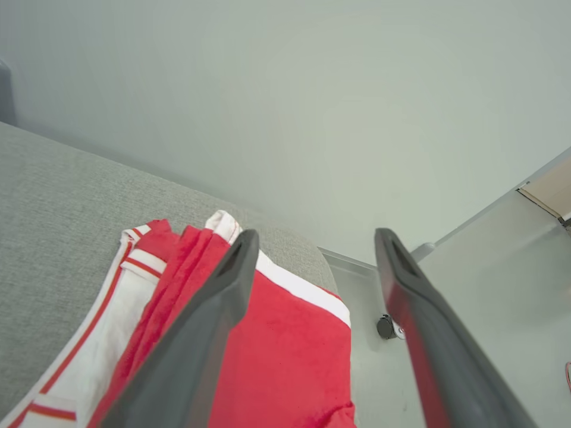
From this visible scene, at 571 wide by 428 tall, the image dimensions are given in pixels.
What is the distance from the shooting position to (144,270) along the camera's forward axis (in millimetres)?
226

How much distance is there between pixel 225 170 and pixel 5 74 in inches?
14.48

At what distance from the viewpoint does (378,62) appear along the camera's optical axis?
0.45 m

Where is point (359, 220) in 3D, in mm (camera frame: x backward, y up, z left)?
(-715, -17, -183)

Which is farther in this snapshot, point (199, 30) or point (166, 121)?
point (166, 121)

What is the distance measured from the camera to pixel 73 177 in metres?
0.27

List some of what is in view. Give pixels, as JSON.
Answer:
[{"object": "red garment", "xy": [282, 357]}]

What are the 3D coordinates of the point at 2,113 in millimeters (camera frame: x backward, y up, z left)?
(-507, 171, 480)

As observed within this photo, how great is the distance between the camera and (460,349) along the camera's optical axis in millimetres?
59

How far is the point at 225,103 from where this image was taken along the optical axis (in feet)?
1.63

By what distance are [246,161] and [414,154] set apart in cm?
33.6

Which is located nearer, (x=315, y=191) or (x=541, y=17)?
(x=541, y=17)

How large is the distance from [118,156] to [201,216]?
0.37 m

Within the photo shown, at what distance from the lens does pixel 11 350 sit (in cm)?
16.9

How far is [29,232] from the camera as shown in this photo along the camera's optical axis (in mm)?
215

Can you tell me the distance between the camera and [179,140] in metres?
0.55

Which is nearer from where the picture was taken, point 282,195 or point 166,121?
point 166,121

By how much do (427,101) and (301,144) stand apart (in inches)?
9.23
